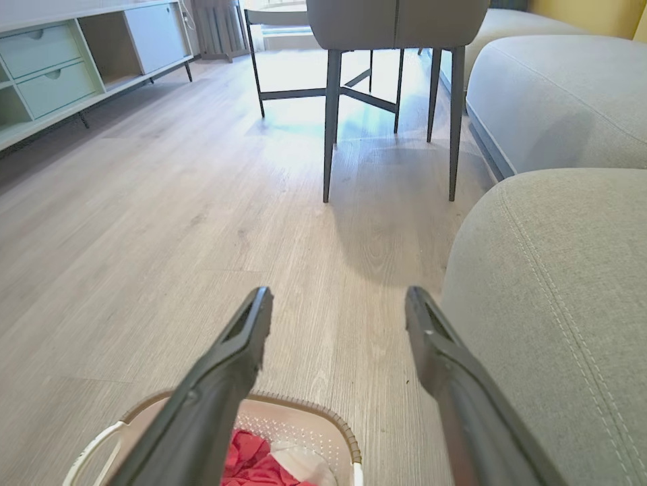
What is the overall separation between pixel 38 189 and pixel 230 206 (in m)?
0.864

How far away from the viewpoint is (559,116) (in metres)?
0.699

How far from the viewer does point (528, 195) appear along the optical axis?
37.2 cm

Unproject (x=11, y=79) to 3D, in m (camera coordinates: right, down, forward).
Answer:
(-1.218, -0.637, 1.291)

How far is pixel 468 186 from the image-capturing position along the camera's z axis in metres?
1.054

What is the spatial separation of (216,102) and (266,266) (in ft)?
5.309

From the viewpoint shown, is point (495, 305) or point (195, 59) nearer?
point (495, 305)

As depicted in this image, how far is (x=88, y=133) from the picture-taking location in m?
1.818

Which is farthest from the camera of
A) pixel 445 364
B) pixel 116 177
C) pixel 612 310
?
pixel 116 177

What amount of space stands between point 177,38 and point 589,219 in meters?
2.727

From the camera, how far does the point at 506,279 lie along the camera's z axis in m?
0.320

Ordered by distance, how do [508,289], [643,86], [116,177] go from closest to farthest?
[508,289] < [643,86] < [116,177]

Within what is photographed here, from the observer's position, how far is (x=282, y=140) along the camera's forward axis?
1.489 m

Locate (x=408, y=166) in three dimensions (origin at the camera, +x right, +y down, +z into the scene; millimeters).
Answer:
(306, -276, 1193)

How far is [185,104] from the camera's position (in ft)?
6.877

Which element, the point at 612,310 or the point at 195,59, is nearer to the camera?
the point at 612,310

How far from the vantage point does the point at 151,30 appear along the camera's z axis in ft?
6.663

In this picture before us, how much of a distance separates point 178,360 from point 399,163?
37.41 inches

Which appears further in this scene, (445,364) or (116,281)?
(116,281)

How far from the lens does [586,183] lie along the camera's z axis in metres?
0.357

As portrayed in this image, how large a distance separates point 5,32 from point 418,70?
2.113 meters

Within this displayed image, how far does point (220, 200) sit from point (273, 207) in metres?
0.202

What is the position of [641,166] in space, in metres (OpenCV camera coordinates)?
(0.504, -0.122, 0.498)
